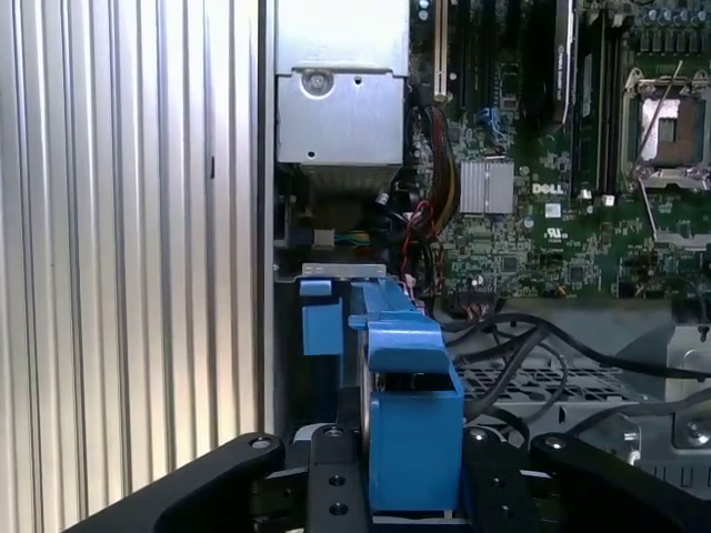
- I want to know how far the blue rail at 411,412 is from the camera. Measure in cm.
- 10.3 cm.
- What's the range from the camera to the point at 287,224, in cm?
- 24.3 cm.
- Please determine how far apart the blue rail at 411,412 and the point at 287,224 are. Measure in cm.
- 16.1 cm.
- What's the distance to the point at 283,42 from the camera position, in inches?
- 8.4 in.
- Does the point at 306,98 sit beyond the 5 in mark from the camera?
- Yes.
